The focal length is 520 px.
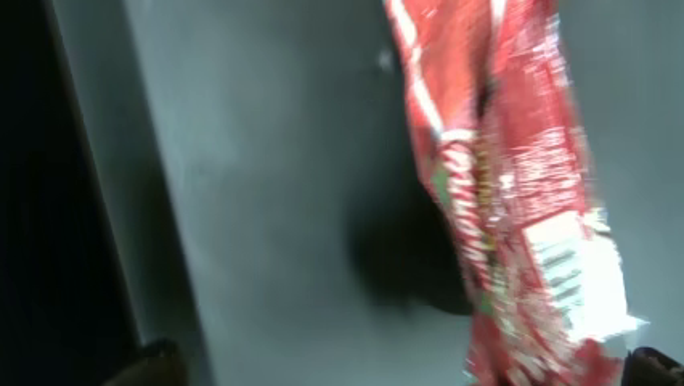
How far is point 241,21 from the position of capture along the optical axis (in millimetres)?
136

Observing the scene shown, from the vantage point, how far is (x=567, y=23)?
12.9 centimetres

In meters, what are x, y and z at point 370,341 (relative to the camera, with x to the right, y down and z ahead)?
(0.008, 0.042, 0.150)

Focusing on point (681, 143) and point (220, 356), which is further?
point (220, 356)

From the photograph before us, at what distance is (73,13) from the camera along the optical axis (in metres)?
0.14

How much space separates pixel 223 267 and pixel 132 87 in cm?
5.3

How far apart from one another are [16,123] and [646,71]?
0.539 feet

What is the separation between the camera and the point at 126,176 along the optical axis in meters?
0.14

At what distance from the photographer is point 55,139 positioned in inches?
5.66

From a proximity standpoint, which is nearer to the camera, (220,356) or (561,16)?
(561,16)

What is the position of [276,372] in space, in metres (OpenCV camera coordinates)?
(-0.018, 0.051, 0.153)

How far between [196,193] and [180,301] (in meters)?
0.03

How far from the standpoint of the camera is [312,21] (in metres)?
0.14

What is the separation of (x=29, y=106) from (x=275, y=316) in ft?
0.27

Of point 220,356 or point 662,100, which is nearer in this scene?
point 662,100

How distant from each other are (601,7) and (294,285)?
0.11 m

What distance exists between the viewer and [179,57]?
0.14m

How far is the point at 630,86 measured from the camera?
0.13m

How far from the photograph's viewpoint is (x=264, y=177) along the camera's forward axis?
143 millimetres

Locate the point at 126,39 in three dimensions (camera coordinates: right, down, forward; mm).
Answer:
(-54, -39, 139)
